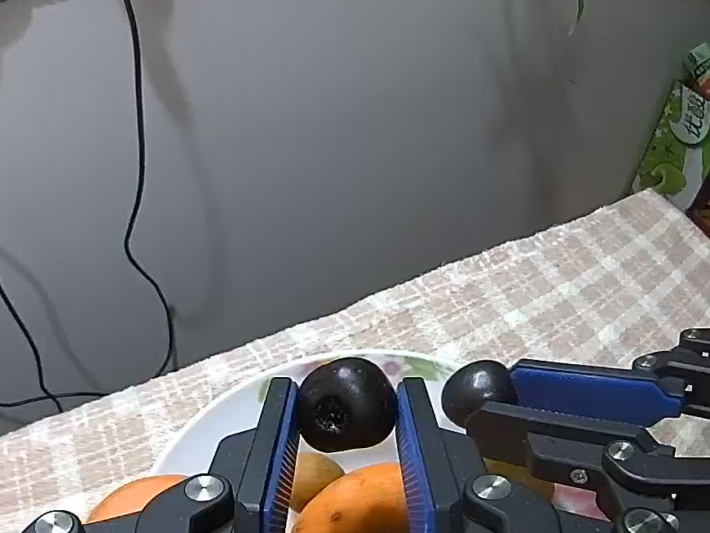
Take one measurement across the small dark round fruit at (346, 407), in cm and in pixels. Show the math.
True size ≈ 2.1 cm
Edges: (339, 359), (352, 448)
Apparent size = √((352 - 339)² + (448 - 359)²) = 90 px
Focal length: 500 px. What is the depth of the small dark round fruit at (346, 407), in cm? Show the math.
Distance from the camera = focal length × true size / apparent size = 500 × 2.1 / 90 = 11.7 cm
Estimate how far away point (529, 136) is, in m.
0.541
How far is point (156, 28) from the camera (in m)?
0.278
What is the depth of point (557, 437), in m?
0.123
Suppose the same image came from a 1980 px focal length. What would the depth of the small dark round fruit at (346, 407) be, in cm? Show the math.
Distance from the camera = focal length × true size / apparent size = 1980 × 2.1 / 90 = 46.2 cm
